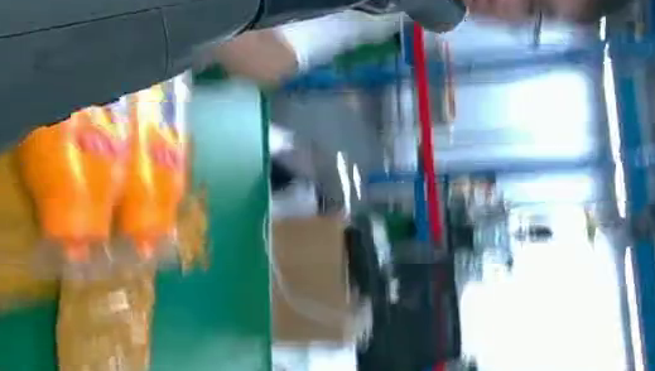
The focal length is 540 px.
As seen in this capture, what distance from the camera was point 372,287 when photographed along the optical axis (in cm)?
80.0

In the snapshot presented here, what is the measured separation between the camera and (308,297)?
2.605ft

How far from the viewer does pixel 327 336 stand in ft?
2.584

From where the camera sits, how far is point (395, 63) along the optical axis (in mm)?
2055

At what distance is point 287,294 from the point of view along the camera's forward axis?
0.797 meters

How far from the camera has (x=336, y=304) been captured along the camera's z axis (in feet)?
2.594

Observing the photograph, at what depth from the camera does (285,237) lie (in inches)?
31.86

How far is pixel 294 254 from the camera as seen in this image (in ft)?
2.637

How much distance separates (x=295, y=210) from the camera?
875 millimetres
